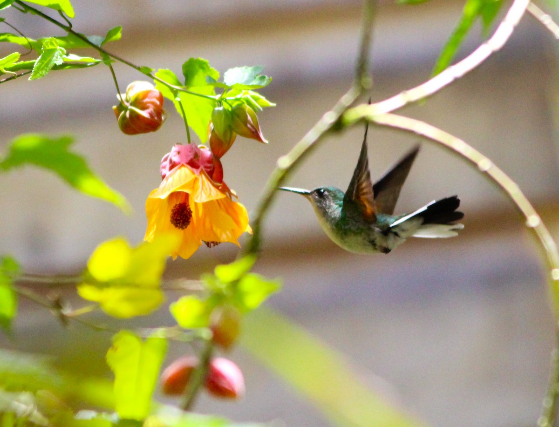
The physical width of the orange abutilon flower at (194, 201) comes out to 5 cm.
